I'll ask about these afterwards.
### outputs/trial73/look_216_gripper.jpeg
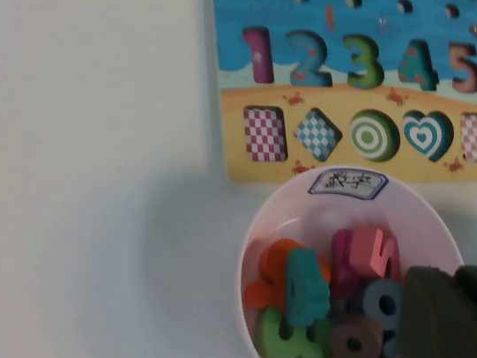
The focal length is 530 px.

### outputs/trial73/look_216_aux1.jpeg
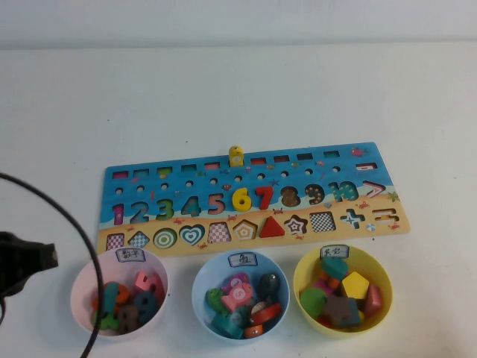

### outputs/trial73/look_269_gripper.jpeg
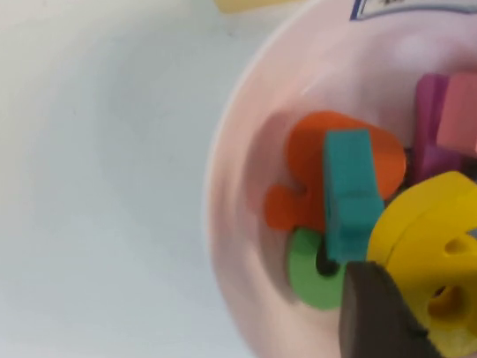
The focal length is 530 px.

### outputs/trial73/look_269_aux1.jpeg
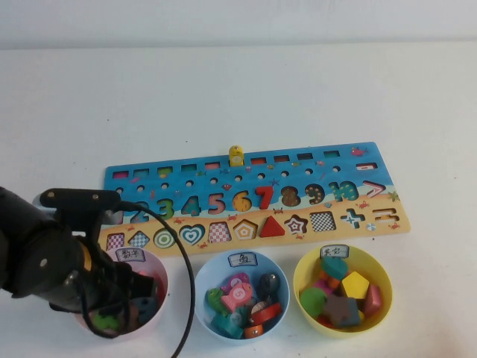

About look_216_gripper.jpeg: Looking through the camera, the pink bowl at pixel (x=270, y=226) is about 28.7 cm away.
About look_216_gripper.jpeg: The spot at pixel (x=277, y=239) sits 29.3 cm from the camera.
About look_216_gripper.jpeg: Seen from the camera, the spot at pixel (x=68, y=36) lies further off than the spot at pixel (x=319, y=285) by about 5.5 cm.
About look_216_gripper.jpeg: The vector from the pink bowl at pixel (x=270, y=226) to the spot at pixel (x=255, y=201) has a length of 2.0 cm.
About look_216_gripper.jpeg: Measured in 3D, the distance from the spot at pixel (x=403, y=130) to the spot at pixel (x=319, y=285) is 13.8 cm.
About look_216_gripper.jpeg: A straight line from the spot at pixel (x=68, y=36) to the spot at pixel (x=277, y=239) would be 16.2 cm long.
